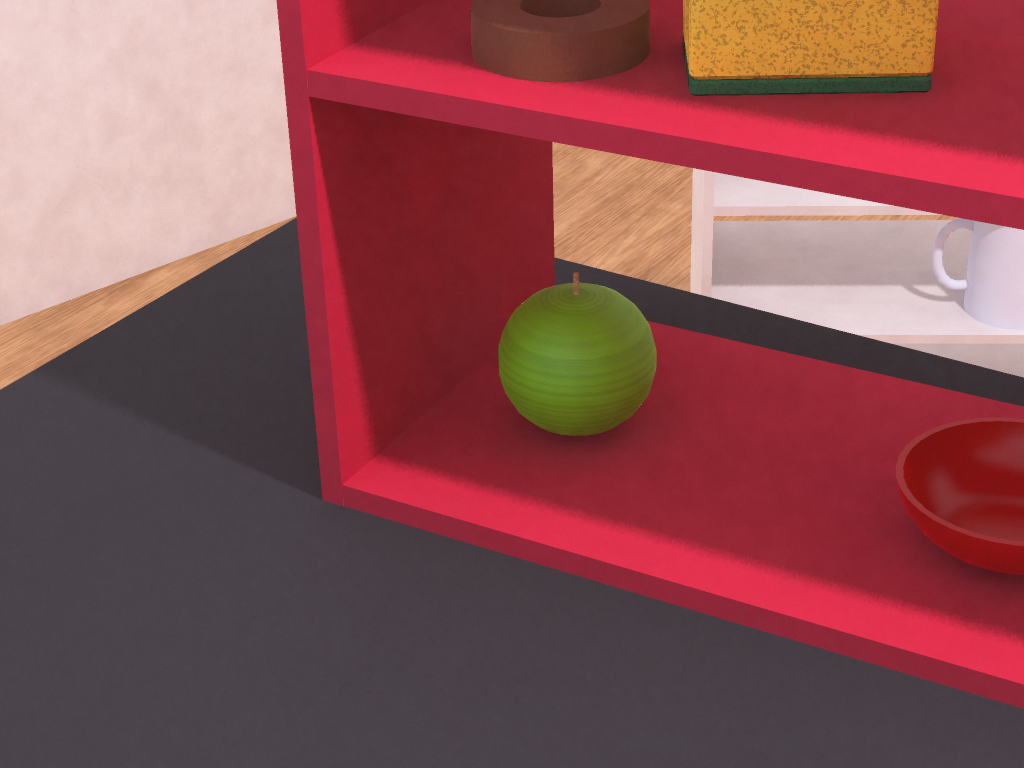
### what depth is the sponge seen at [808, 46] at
The depth is 69.0 centimetres.

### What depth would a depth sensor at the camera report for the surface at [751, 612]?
It's roughly 75.0 centimetres from the lens.

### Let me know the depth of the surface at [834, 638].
73.5 centimetres, roughly.

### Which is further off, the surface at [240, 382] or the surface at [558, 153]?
My answer is the surface at [558, 153].

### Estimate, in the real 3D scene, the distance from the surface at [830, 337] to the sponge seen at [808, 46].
Straight line: 29.4 centimetres.

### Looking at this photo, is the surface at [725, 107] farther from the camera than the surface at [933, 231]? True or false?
false

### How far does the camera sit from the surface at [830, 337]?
Somewhere near 96.2 centimetres.

